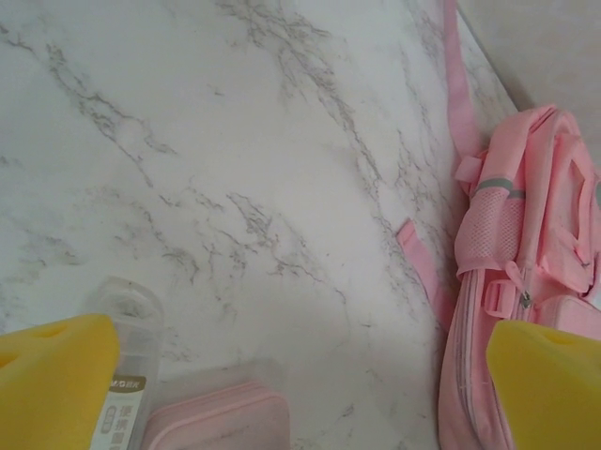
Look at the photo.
Of point [66, 155] and point [360, 218], which lies nearer to the camera?
Answer: Point [66, 155].
From the camera, how far is point [214, 346] (cm)?
Answer: Roughly 23.3cm.
the camera and point [178, 44] less than 10cm apart?
Answer: No.
Point [52, 307] or point [319, 164]: which one is nearer the camera?
Answer: Point [52, 307].
Please verify whether the lens is less than 20cm from point [464, 423].
Answer: No.
